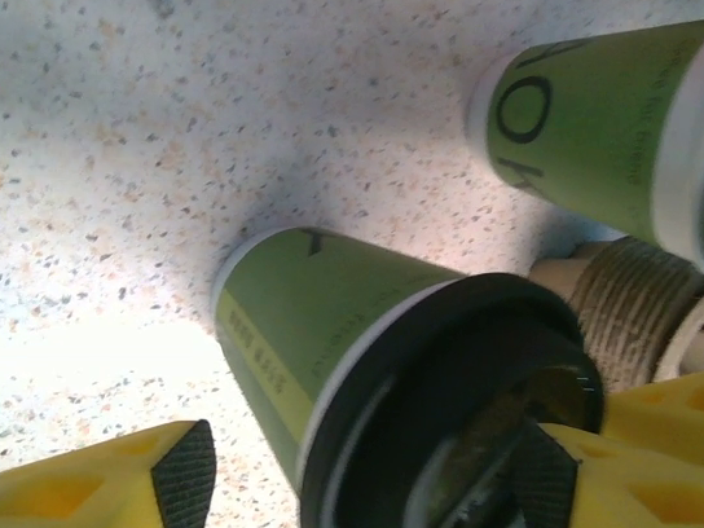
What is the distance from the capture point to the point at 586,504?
0.215 feet

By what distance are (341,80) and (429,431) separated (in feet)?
0.469

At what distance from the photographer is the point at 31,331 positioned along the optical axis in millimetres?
162

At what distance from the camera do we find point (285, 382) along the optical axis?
122mm

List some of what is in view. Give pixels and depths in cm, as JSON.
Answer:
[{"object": "cup", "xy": [320, 328], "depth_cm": 12.1}]

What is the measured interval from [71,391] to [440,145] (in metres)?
0.178

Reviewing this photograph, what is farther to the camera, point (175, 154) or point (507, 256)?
point (507, 256)

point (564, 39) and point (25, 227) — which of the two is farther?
point (564, 39)

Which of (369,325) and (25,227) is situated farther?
(25,227)

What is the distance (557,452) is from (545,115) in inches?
5.95

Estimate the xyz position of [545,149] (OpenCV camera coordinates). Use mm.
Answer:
(75, -45, 195)

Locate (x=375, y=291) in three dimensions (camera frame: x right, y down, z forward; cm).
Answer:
(0.6, 0.7, 12.2)

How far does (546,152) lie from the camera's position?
19.4 centimetres

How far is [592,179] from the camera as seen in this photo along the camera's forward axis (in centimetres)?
18.0

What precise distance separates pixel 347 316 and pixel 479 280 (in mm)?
31

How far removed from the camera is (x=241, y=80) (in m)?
0.172

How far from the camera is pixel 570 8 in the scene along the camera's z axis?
24.7 cm

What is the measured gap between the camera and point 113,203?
6.41 inches
